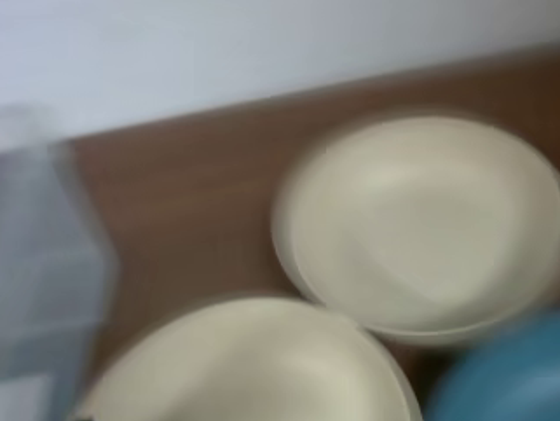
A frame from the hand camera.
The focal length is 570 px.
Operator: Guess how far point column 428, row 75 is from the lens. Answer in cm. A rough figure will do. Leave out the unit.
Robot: 57
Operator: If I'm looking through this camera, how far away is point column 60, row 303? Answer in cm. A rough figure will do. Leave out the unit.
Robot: 40
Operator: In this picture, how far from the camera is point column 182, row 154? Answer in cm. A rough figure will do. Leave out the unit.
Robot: 57
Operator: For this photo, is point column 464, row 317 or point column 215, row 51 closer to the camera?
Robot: point column 464, row 317
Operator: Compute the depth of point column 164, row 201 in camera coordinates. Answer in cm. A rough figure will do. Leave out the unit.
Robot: 53
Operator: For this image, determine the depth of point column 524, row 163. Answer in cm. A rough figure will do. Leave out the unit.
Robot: 41
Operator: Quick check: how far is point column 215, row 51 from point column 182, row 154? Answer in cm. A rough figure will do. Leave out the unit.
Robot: 10
